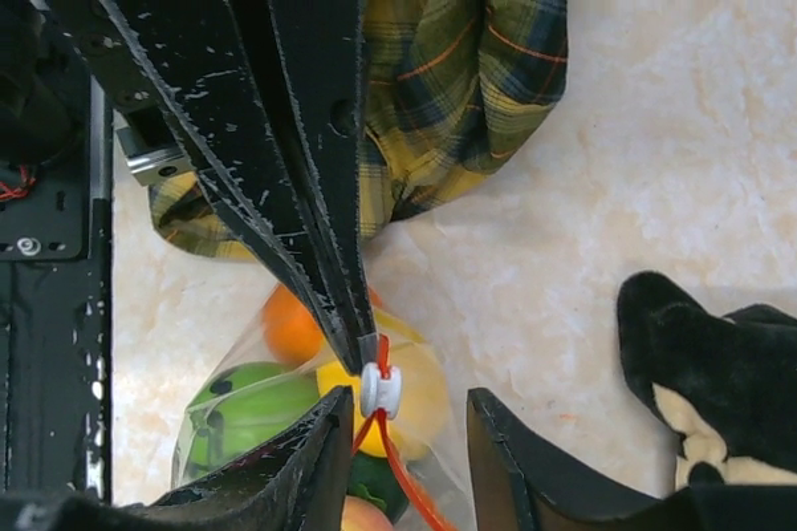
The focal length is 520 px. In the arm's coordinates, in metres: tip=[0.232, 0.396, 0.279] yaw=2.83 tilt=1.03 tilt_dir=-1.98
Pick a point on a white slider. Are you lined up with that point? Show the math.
White slider: at (381, 392)
Going straight down, the gripper lands at: (358, 398)
Offset right in the picture ~ -0.009 m, ignoring height (the point only appears right of the landing spot because of the viewpoint)
Offset up in the picture ~ 0.000 m
Picture right, in the arm's axes = (cos(yaw), sin(yaw)) = (cos(2.83), sin(2.83)) = (-0.952, 0.307)
Picture up, in the arm's axes = (-sin(yaw), cos(yaw)) = (-0.307, -0.952)
Move = offset right * picture right + offset up * picture up = -0.009 * (-0.952, 0.307) + 0.000 * (-0.307, -0.952) = (0.009, -0.003) m
Target = tip + move = (0.232, 0.396) + (0.009, -0.003) = (0.241, 0.393) m
Distance to move = sqrt(0.009**2 + (-0.003)**2) = 0.009 m
Lined up (within 0.02 m)? 0.009 < 0.02, so yes
